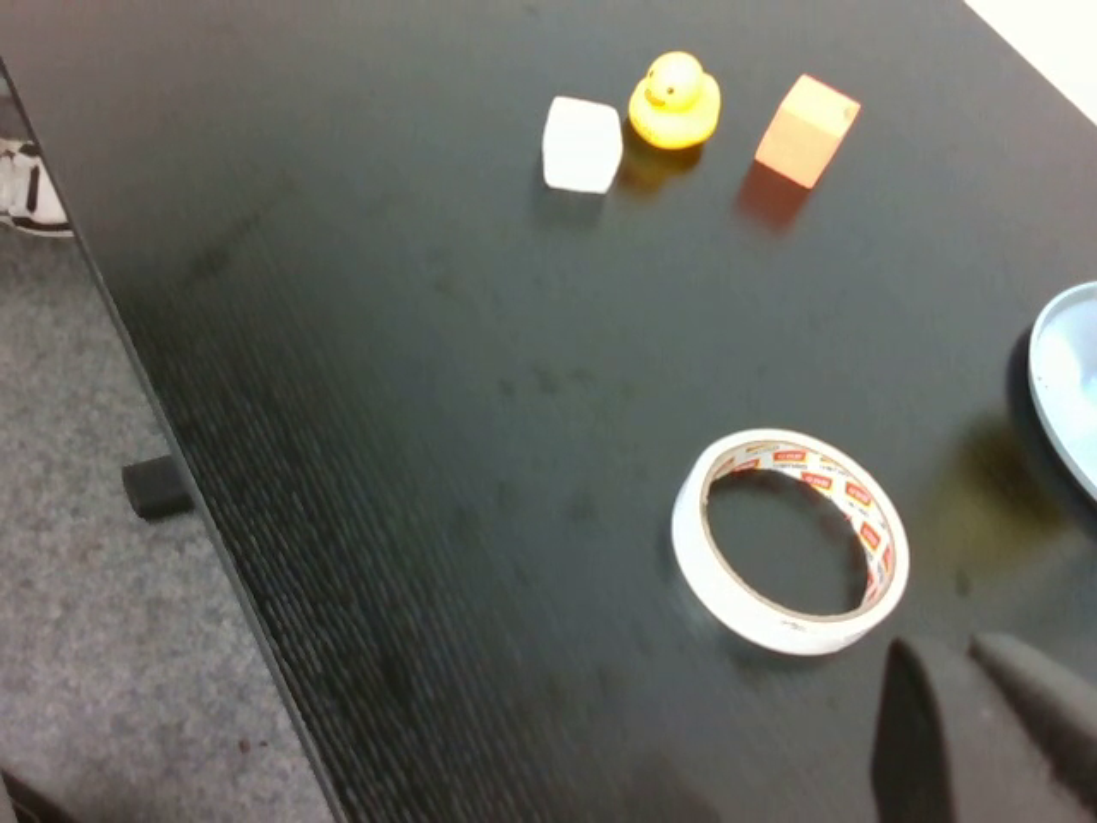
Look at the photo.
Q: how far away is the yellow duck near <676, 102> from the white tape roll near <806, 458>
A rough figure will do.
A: 19 cm.
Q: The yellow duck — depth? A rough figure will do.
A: 50 cm.
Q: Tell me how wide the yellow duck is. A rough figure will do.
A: 4 cm.
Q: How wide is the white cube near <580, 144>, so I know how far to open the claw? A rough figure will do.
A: 4 cm.
